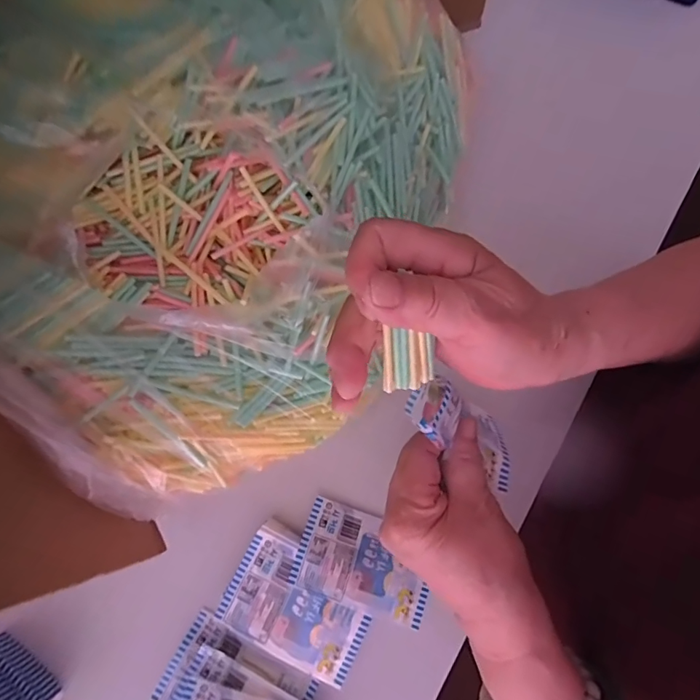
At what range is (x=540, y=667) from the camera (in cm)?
22.8

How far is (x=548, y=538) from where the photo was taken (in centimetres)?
31.8

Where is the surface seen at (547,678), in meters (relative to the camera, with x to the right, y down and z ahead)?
(0.101, 0.168, 0.227)

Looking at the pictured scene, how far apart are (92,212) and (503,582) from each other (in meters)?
0.326

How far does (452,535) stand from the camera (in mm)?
239

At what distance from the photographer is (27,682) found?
317 mm

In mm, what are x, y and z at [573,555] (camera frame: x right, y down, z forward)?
(147, 135, 293)

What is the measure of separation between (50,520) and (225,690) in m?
0.176

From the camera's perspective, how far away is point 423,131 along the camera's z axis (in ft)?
1.073

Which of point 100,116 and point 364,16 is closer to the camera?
point 100,116

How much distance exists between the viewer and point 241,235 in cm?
29.9

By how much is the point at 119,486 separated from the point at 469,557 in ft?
0.665

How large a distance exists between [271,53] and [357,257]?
0.181 metres

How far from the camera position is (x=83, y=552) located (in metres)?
0.245

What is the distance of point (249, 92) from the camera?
11.28 inches

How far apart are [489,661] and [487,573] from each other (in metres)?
0.054

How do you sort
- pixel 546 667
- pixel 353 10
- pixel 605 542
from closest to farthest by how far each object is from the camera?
pixel 546 667 < pixel 605 542 < pixel 353 10

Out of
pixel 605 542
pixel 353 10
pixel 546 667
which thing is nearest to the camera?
pixel 546 667

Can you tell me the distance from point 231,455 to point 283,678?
0.180 meters

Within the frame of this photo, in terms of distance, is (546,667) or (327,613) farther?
(327,613)

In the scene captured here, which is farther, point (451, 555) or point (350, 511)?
point (350, 511)

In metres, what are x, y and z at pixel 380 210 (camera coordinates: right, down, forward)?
(0.021, -0.097, 0.309)

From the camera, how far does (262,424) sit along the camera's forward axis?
298 millimetres
